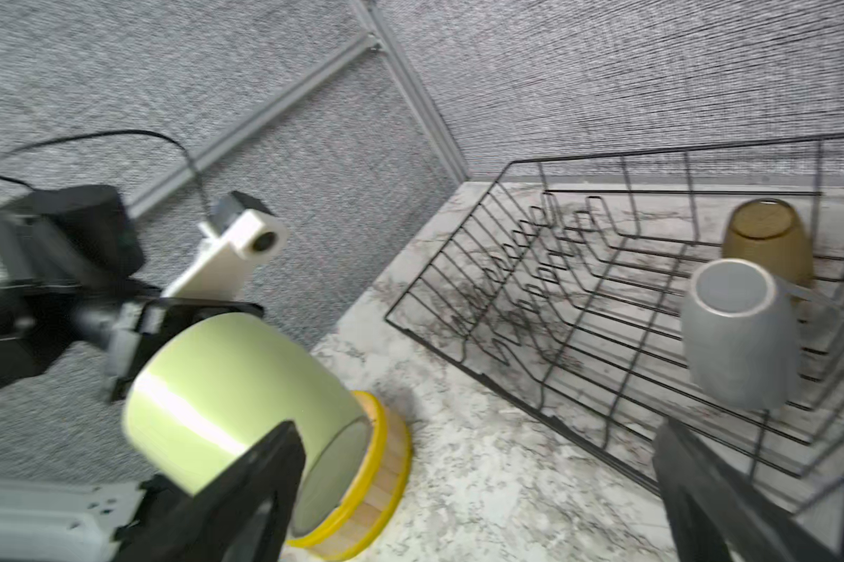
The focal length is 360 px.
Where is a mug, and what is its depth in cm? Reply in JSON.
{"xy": [739, 325], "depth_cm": 24.3}
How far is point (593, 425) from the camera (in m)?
0.367
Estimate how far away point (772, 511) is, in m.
0.063
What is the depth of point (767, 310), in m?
0.239
